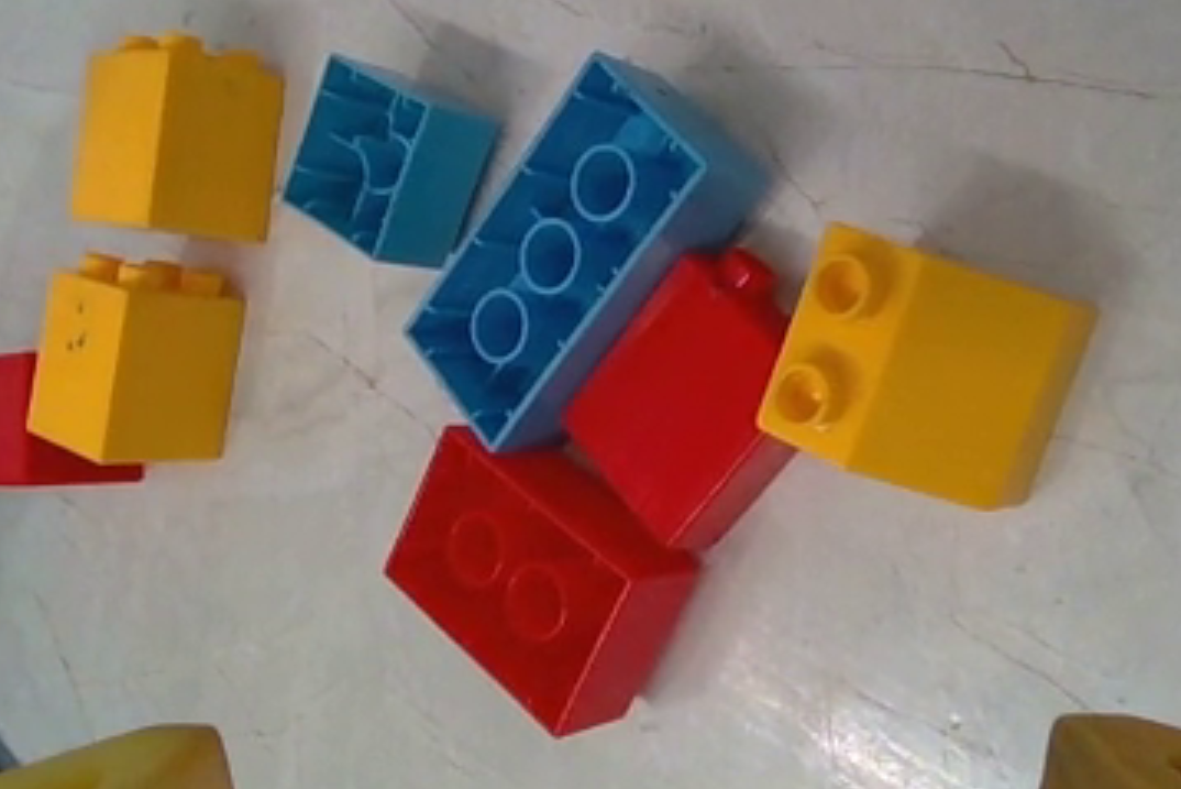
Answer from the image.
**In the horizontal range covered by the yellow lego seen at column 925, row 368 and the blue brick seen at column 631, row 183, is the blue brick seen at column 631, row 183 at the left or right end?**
left

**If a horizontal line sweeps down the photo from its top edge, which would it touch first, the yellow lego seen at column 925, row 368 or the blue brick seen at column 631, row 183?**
the blue brick

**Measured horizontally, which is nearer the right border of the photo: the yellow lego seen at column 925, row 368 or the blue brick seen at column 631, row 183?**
the yellow lego

